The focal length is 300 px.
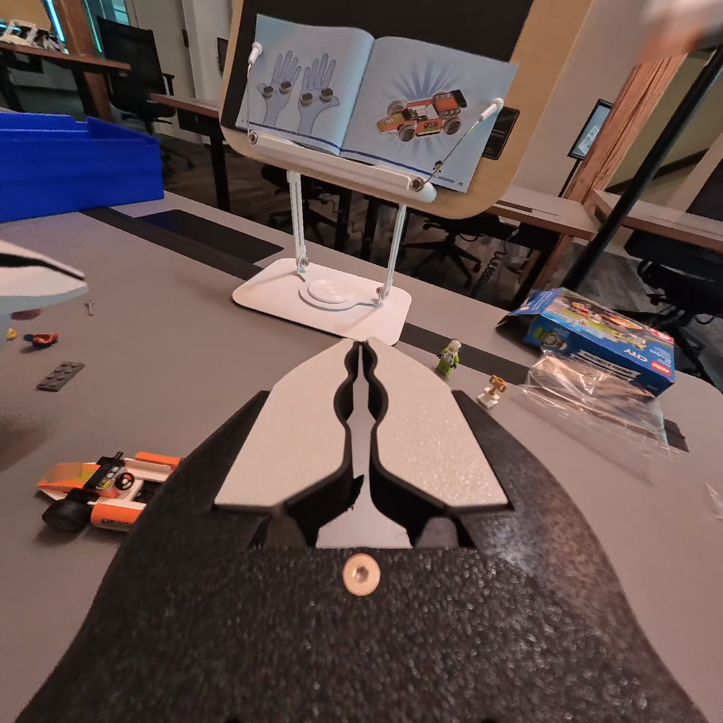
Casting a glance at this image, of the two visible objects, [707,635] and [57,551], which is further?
[707,635]

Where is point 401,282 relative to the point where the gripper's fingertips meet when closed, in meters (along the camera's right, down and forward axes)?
(0.069, -0.127, 0.378)

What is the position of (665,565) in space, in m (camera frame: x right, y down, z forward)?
(0.229, 0.154, 0.229)

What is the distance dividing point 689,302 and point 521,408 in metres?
2.199

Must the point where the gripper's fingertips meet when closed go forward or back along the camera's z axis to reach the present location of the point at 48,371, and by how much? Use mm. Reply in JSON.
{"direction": "forward", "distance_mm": 122}

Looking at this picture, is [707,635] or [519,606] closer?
[519,606]

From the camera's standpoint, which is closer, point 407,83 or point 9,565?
point 9,565

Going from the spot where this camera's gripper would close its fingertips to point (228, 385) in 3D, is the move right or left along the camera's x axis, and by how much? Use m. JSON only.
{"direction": "left", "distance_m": 0.127}

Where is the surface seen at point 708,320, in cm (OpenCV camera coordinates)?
(287.0, -33.8, 251.1)

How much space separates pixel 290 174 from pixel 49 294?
0.935 feet

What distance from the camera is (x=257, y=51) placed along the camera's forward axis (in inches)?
12.44

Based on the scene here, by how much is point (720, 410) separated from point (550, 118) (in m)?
5.035

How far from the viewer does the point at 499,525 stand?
6.0 cm

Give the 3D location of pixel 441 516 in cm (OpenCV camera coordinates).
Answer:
(1.7, 3.2, 6.3)

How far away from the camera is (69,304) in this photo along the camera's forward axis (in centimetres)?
33.6

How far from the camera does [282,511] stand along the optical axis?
6.3cm

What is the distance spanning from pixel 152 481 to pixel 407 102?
37.9 centimetres

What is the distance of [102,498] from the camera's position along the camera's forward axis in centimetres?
18.9

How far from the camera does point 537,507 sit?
0.207 ft

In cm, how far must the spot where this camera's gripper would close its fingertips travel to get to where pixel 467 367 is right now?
26.2

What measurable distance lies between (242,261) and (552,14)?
1.418ft

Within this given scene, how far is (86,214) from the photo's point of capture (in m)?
0.512

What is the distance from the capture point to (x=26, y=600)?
15.8cm

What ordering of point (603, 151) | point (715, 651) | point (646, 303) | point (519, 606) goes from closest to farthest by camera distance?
point (519, 606) < point (715, 651) < point (603, 151) < point (646, 303)

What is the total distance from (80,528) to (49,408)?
11.5cm

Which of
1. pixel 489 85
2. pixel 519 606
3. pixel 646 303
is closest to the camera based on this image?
pixel 519 606

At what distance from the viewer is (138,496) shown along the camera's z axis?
0.661 ft
